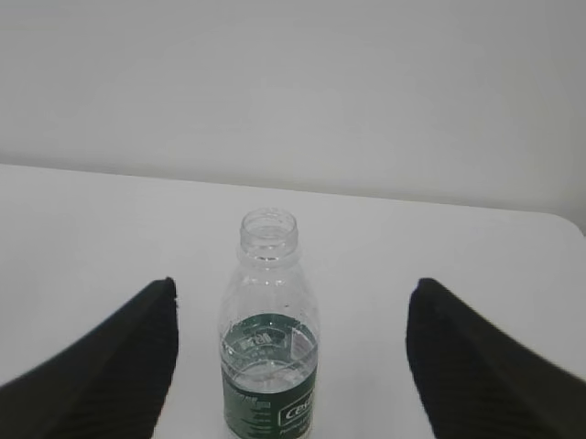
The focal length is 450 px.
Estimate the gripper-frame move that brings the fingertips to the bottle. 0.010 m left, then 0.087 m down, then 0.098 m forward
